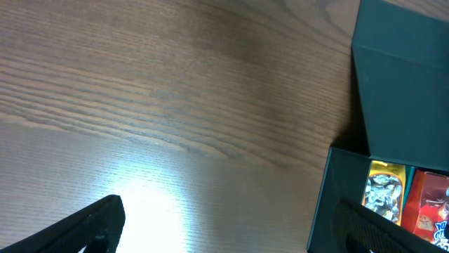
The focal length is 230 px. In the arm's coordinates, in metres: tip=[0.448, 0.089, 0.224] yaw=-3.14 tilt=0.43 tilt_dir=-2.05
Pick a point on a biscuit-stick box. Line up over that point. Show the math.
Biscuit-stick box: pixel (426, 211)
Where the gripper would land: (191, 138)
Error right in the picture ≈ 0.330 m
Error up in the picture ≈ -0.102 m
Picture right, in the arm's axes = (cos(yaw), sin(yaw)) = (cos(-3.14), sin(-3.14)) = (-1.000, -0.002)
Picture up, in the arm's axes = (-sin(yaw), cos(yaw)) = (0.002, -1.000)
Move = error right × picture right + error up × picture up = 0.330 × (-1.000, -0.002) + (-0.102) × (0.002, -1.000) = (-0.330, 0.101) m
Target = tip + move = (0.448, 0.089) + (-0.330, 0.101) = (0.118, 0.190) m
Distance to move = √((-0.330)² + 0.101²) = 0.345 m
Already lined up (within 0.02 m)? 0.345 ≥ 0.02, so no
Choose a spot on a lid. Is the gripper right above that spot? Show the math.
Lid: pixel (401, 38)
Where the gripper would land: (191, 138)
Error right in the picture ≈ 0.343 m
Error up in the picture ≈ 0.161 m
Picture right, in the arm's axes = (cos(yaw), sin(yaw)) = (cos(-3.14), sin(-3.14)) = (-1.000, -0.002)
Picture up, in the arm's axes = (-sin(yaw), cos(yaw)) = (0.002, -1.000)
Move = error right × picture right + error up × picture up = 0.343 × (-1.000, -0.002) + 0.161 × (0.002, -1.000) = (-0.343, -0.162) m
Target = tip + move = (0.448, 0.089) + (-0.343, -0.162) = (0.105, -0.073) m
Distance to move = √((-0.343)² + (-0.162)²) = 0.379 m
Lined up (within 0.02 m)? 0.379 ≥ 0.02, so no
